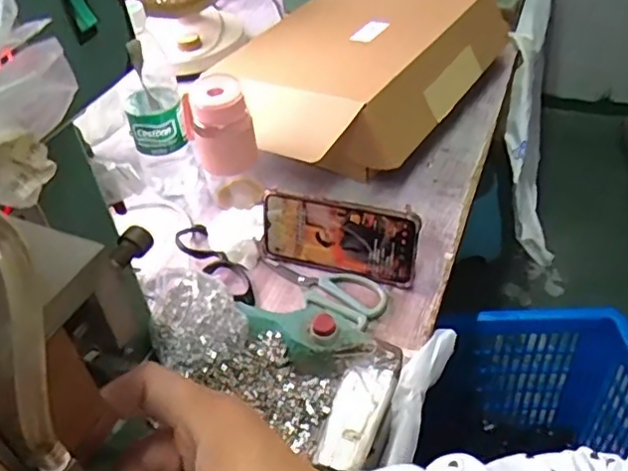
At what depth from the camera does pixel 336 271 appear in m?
0.64

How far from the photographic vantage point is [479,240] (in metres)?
1.59

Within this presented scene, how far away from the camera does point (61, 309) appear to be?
20.1cm

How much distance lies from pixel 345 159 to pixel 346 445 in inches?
15.31

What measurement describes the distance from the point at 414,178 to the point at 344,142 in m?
0.11

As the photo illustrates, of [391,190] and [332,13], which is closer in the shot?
[391,190]

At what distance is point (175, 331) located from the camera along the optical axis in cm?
48.1

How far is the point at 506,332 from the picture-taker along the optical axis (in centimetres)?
102.8

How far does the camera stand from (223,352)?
1.566 feet

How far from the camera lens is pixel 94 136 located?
0.81 meters

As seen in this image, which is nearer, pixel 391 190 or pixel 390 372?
pixel 390 372

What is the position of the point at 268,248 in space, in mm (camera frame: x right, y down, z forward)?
(-49, 15, 662)

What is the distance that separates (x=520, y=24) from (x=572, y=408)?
0.74 meters

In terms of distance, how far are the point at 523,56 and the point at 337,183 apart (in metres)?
0.46

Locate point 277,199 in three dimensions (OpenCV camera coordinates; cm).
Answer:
(-3.8, -3.8, 63.2)

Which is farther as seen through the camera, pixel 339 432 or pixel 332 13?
pixel 332 13

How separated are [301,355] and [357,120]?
31.4cm

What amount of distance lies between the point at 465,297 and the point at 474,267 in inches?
3.69

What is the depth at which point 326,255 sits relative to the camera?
63.8cm

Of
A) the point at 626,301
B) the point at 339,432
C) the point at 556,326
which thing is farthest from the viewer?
the point at 626,301

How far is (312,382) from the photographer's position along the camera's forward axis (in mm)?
476

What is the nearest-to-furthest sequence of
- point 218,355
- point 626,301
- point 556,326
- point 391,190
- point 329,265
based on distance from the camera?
point 218,355
point 329,265
point 391,190
point 556,326
point 626,301

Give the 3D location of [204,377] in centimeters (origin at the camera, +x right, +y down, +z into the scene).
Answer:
(-8.5, 10.9, 46.9)
